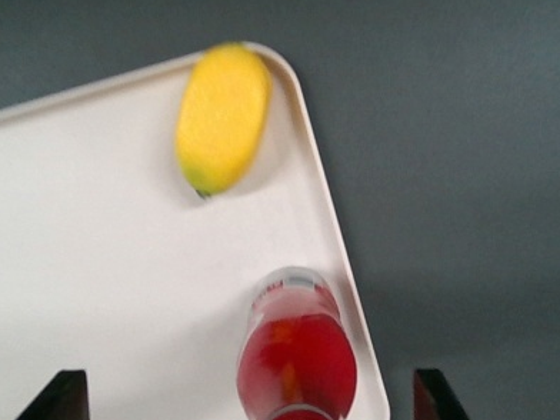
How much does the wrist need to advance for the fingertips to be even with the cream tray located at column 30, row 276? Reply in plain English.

The gripper's remaining advance to be level with the cream tray located at column 30, row 276 is 19.2 centimeters.

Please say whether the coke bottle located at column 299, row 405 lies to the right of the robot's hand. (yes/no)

Yes

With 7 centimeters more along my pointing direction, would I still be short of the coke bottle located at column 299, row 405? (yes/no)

No

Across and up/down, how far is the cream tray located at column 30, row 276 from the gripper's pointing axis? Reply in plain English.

To center the cream tray located at column 30, row 276 on the tool axis, the gripper moves 15.0 centimeters to the left and 2.6 centimeters down.

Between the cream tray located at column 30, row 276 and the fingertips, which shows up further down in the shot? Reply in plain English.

In the shot, the fingertips appear further down.

